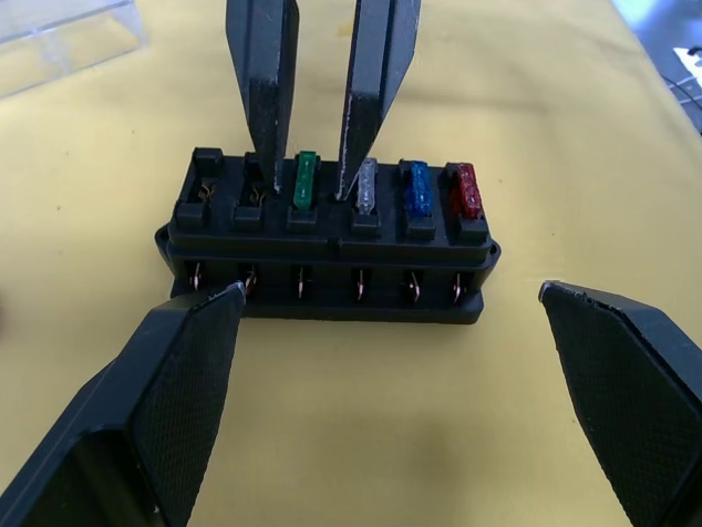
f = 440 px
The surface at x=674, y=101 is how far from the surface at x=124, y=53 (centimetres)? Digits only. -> 27.8
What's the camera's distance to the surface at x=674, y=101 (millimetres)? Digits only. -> 220
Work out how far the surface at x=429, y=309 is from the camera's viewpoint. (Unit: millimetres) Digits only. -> 132
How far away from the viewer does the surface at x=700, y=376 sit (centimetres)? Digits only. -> 6.0
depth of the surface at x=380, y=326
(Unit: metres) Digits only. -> 0.137
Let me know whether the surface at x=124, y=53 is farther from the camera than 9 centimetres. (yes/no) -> yes
